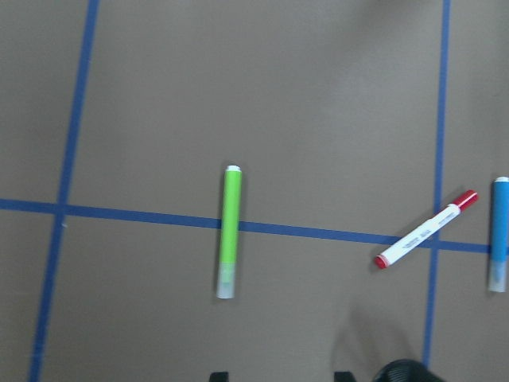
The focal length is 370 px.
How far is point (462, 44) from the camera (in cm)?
44.8
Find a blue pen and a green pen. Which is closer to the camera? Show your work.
Blue pen: pixel (501, 187), depth: about 43.9 cm
Green pen: pixel (232, 174), depth: about 37.1 cm
Depths: 37.1 < 43.9
Answer: green pen
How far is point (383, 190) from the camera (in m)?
0.417
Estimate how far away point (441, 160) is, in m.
0.434
